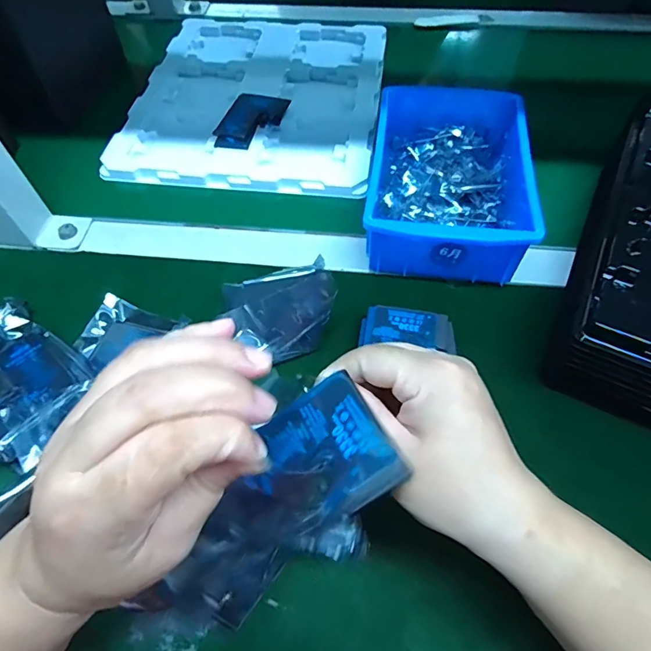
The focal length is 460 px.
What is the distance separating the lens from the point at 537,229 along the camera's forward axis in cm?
33.9

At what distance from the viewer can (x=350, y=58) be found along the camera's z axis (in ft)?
1.935

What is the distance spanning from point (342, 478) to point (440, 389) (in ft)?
0.184

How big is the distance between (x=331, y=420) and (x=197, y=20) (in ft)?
2.178

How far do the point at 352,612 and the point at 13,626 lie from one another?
0.168 metres

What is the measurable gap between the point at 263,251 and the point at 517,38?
19.90 inches

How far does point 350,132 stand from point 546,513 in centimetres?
42.9

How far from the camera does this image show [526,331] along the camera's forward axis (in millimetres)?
375

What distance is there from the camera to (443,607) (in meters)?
0.266

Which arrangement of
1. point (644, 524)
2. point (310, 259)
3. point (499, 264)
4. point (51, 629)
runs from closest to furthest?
point (51, 629) < point (644, 524) < point (499, 264) < point (310, 259)

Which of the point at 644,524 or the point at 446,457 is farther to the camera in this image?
the point at 644,524

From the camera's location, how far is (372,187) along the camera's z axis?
0.372 meters

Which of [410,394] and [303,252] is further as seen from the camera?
[303,252]

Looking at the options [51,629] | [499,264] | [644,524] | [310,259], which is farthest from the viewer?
[310,259]

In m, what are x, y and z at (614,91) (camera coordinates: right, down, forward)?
(0.327, -0.265, 0.523)

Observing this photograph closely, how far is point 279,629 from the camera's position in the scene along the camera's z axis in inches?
10.35

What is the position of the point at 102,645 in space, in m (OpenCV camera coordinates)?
(-0.127, 0.182, 0.262)

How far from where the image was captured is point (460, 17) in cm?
64.6

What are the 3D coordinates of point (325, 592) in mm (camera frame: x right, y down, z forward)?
(0, 157, 272)

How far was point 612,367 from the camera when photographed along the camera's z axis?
29.7 cm

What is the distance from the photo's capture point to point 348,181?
1.543 ft

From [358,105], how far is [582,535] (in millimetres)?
477

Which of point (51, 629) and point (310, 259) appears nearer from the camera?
point (51, 629)
